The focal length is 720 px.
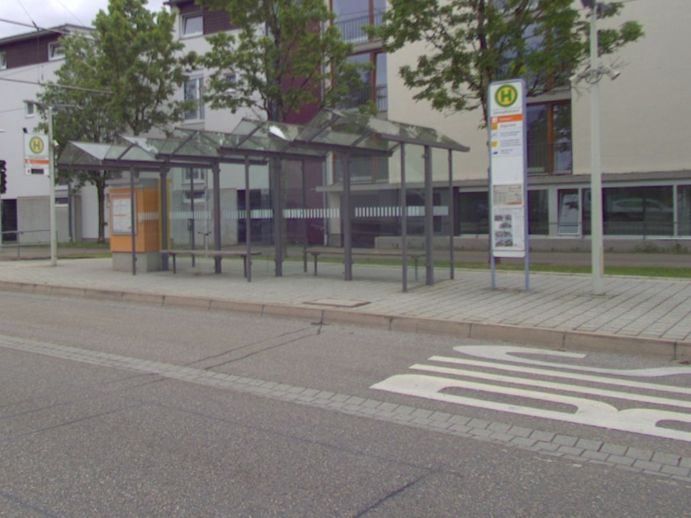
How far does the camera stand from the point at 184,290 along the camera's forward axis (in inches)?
466

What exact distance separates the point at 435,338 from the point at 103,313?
203 inches

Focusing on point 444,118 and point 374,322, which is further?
point 444,118

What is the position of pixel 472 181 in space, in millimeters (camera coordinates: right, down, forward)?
(4095, -2552, 25131)

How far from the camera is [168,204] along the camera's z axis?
604 inches

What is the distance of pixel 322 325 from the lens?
31.2 ft

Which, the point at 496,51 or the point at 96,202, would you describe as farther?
the point at 96,202

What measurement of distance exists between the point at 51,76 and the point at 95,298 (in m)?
27.0

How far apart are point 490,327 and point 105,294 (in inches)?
260

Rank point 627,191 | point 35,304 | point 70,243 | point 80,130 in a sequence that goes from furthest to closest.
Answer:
point 70,243, point 80,130, point 627,191, point 35,304

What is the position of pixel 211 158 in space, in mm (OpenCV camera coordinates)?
(-2660, -1929, 13963)

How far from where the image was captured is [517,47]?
1811cm

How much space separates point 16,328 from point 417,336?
544cm

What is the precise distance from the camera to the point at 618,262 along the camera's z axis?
2035 centimetres

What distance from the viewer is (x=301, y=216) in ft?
43.7

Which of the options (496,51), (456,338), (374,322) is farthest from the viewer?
(496,51)

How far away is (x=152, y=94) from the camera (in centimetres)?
2668

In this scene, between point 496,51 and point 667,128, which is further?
point 667,128

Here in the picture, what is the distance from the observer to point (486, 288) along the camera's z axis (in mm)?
11679

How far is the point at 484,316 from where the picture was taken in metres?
9.19

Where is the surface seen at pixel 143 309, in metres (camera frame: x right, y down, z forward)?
(-3.19, 0.79, 11.05)

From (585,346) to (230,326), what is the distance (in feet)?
13.6

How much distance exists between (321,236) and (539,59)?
1370cm
